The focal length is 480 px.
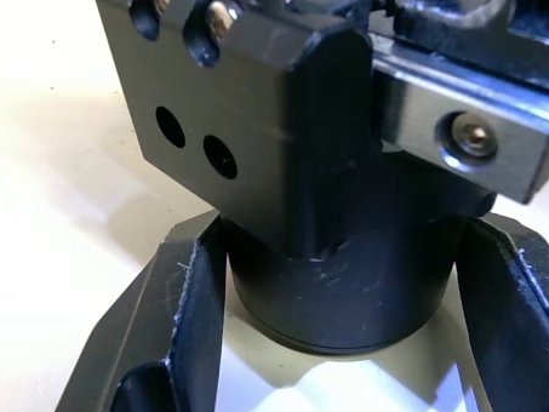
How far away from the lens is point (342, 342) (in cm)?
8.6

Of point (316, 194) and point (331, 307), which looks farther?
point (331, 307)

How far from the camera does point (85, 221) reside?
11.9 cm

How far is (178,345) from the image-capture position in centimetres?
6.3

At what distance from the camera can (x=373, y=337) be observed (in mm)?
86

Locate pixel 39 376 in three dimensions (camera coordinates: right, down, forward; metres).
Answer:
(-0.045, 0.033, 0.094)

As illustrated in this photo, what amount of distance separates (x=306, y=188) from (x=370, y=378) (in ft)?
0.171

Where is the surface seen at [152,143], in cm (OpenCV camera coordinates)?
(-1.9, -1.0, 7.7)

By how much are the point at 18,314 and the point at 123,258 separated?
0.93 inches

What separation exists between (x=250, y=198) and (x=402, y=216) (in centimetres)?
2.3

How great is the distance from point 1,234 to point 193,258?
7.1 centimetres

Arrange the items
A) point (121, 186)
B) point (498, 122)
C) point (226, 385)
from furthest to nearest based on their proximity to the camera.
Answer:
1. point (121, 186)
2. point (226, 385)
3. point (498, 122)

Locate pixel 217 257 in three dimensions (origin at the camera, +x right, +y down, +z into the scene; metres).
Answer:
(-0.010, 0.009, 0.083)

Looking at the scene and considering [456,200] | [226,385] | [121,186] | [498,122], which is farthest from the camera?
[121,186]

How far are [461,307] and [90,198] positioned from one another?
0.093m

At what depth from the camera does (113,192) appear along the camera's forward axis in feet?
0.409

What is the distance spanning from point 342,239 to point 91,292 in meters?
0.064

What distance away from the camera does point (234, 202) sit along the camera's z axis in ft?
0.224

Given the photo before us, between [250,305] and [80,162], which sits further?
[80,162]

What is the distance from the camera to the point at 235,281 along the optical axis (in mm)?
90

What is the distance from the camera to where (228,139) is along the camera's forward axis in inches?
2.43

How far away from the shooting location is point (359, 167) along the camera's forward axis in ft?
0.196

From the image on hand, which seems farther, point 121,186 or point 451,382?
point 121,186
